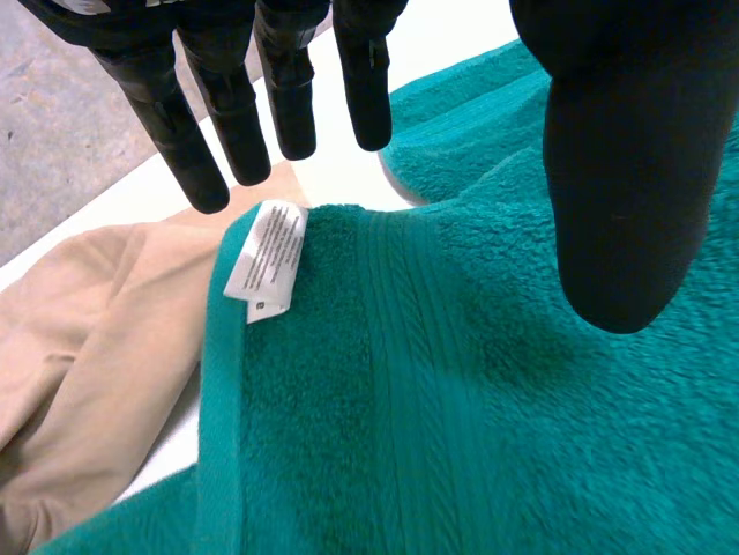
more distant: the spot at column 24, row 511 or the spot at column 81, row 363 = spot at column 81, row 363
